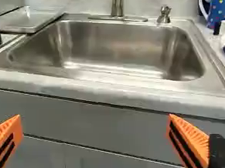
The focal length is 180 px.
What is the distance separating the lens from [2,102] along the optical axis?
449 millimetres

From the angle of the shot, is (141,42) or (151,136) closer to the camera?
(151,136)

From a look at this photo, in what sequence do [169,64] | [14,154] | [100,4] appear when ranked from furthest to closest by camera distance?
[100,4] → [169,64] → [14,154]

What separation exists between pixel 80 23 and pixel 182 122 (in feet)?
2.362

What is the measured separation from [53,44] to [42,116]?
0.384m

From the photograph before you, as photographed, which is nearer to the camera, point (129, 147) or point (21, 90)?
point (21, 90)

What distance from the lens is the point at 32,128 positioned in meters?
0.491

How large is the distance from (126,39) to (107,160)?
1.633 feet

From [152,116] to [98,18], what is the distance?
1.794 ft

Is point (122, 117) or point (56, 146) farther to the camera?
point (56, 146)

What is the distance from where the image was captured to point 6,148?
146 millimetres

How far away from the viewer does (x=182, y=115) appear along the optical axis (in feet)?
1.275

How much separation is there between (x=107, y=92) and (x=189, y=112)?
0.162 metres

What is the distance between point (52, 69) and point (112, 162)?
0.992ft

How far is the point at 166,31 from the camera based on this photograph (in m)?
0.758

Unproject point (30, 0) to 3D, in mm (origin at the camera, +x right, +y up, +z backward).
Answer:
(-418, 428, -894)

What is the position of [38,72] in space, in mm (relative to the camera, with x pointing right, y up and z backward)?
(-175, 26, -421)

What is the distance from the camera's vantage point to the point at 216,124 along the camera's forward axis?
1.272ft

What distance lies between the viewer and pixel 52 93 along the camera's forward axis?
1.321ft

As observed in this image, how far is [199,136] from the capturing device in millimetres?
152

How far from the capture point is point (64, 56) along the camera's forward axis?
0.834m

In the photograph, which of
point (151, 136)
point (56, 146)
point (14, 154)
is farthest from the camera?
point (14, 154)

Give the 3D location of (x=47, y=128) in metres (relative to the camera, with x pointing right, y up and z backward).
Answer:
(-0.173, -0.121, -0.480)
